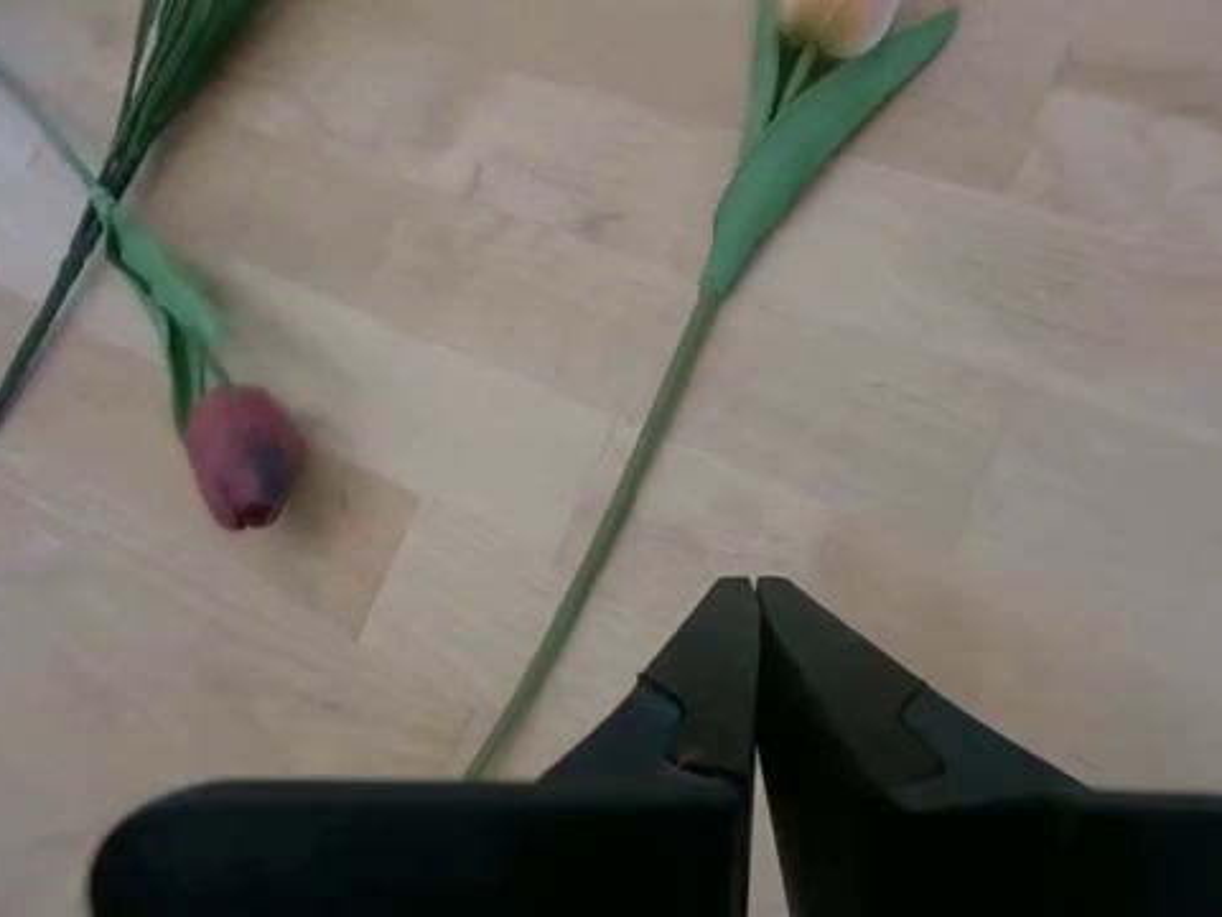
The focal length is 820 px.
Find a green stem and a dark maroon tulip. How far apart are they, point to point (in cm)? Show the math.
Green stem: pixel (681, 370), depth ≈ 23.7 cm
Dark maroon tulip: pixel (245, 444), depth ≈ 24.7 cm
Gap across the image ≈ 13.3 cm
Depth gap = 24.7 - 23.7 = 1.0 cm
Distance = √(gap across the image² + depth gap²) = √(13.3² + 1.0²) = 13.3 cm
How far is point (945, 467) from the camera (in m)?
0.210
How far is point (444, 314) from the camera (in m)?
0.266
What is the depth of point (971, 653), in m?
0.200
